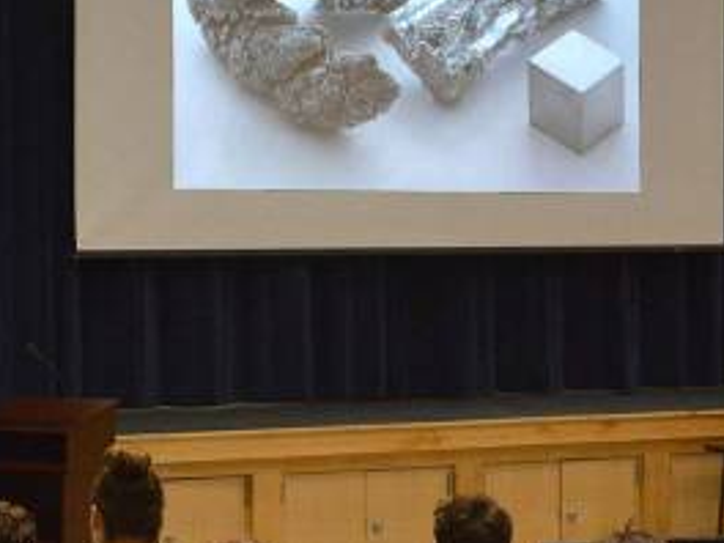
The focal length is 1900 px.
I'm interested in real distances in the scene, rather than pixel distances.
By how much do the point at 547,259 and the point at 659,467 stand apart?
1.45 m

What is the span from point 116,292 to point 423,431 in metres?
1.67

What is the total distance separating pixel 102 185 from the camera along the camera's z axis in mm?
8721

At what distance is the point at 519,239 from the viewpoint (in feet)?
31.7

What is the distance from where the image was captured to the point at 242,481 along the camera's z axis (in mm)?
8232

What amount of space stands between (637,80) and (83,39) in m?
2.98

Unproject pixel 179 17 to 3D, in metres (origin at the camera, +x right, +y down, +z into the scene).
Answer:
(-0.85, -1.18, 8.81)

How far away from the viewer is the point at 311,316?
31.2ft

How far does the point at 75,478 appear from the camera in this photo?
7.25 m

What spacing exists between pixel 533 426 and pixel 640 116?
1.99m

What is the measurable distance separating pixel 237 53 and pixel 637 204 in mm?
2355

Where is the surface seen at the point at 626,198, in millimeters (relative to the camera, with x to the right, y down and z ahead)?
(1357, -376, 9932)

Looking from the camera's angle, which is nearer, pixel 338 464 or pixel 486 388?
pixel 338 464

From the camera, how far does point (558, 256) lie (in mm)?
10161

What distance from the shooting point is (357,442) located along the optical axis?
27.5 feet

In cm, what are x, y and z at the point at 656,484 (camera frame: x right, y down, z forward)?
(139, 100, 916)

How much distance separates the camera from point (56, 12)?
8911mm

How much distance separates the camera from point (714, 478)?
30.6 ft

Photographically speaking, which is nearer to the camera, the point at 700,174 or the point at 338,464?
the point at 338,464

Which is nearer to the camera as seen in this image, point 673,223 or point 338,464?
point 338,464

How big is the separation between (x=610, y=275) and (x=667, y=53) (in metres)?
1.22
